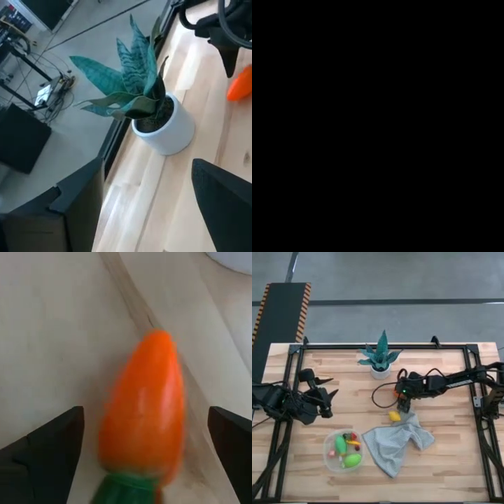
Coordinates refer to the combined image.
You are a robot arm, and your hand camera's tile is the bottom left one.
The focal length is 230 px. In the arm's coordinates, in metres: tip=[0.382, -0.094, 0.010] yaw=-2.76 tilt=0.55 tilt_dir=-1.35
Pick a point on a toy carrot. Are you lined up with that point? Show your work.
Toy carrot: pixel (145, 420)
Spot straight below the gripper: (153, 416)
Gap right in the image ≈ -0.006 m
Gap up in the image ≈ -0.002 m
Image right, in the arm's axes = (cos(yaw), sin(yaw)) = (cos(-2.76), sin(-2.76)) = (-0.928, -0.372)
Image up, in the arm's axes = (-sin(yaw), cos(yaw)) = (0.372, -0.928)
Move = gap right * image right + gap up * image up = -0.006 * (-0.928, -0.372) + (-0.002) * (0.372, -0.928) = (0.005, 0.004) m
Target = tip + move = (0.382, -0.094) + (0.005, 0.004) = (0.387, -0.090) m
Distance to move = sqrt(0.005^2 + 0.004^2) = 0.006 m
Lined up (within 0.02 m)? 0.006 < 0.02, so yes
